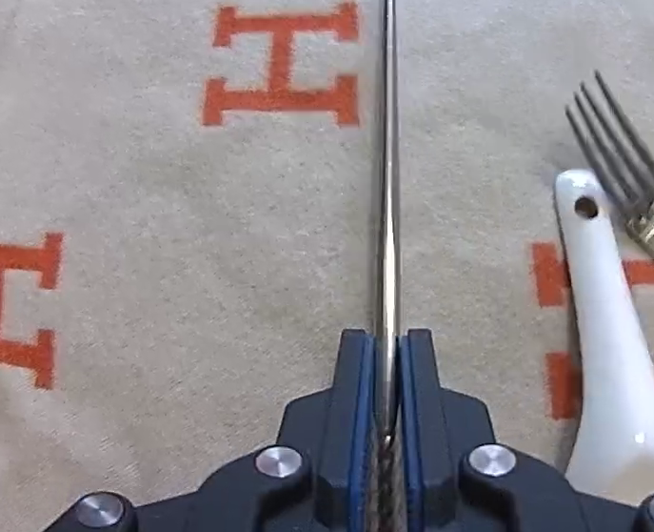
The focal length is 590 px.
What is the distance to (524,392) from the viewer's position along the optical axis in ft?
0.440

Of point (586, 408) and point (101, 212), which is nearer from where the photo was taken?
point (586, 408)

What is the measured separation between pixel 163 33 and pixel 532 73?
117 millimetres

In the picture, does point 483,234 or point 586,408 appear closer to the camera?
point 586,408

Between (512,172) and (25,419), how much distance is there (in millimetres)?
151

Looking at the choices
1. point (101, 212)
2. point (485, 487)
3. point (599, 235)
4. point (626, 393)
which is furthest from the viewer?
point (101, 212)

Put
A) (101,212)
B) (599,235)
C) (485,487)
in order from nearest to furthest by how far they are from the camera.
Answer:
(485,487) → (599,235) → (101,212)

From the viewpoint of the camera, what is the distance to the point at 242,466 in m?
0.082

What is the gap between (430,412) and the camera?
92 millimetres

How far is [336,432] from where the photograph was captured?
90 millimetres

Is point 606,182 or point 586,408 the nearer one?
point 586,408

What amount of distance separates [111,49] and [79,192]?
0.051 meters

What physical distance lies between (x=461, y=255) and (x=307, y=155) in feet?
0.161

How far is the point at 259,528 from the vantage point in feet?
0.238

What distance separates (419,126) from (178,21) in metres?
0.087

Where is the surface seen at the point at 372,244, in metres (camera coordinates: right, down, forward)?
(0.012, -0.005, 0.148)

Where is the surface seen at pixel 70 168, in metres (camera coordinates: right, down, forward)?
(-0.078, -0.027, 0.165)

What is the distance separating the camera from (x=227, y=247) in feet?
0.500

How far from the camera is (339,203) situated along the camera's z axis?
0.499ft

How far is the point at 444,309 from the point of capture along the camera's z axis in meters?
0.142

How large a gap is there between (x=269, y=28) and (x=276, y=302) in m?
0.085

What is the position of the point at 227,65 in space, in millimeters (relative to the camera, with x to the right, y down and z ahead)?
(-31, -59, 168)

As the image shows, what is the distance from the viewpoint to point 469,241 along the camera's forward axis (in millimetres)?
146
